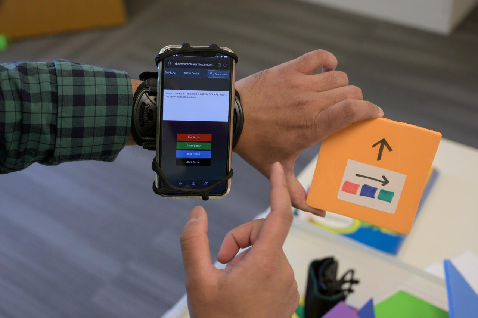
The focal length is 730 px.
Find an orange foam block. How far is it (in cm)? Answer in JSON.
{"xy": [375, 172], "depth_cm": 70.6}
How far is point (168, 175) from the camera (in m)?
0.735
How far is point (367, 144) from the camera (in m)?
0.706
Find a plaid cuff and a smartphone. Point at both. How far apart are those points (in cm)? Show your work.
Plaid cuff: at (91, 112), depth ≈ 74.2 cm
Smartphone: at (196, 119), depth ≈ 73.1 cm
Offset across the image ≈ 10.7 cm
Depth offset = 74.2 - 73.1 = 1.1 cm
Straight-line distance = √(offset across the image² + depth offset²) = √(10.7² + 1.1²) = 10.8 cm
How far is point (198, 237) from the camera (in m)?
0.610
